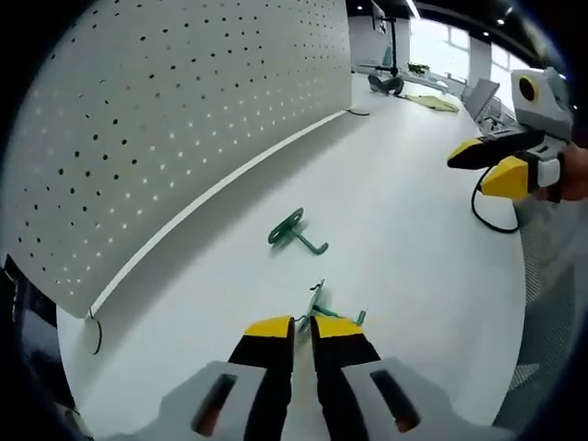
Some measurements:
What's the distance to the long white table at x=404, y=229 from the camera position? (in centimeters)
17.7 centimeters.
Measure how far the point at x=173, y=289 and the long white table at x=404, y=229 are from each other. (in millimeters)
240 millimeters.
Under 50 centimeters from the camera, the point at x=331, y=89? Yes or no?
Yes.
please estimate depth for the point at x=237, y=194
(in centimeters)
24.0 centimeters.
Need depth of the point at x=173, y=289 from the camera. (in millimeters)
156 millimeters.
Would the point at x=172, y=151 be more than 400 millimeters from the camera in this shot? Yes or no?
No.
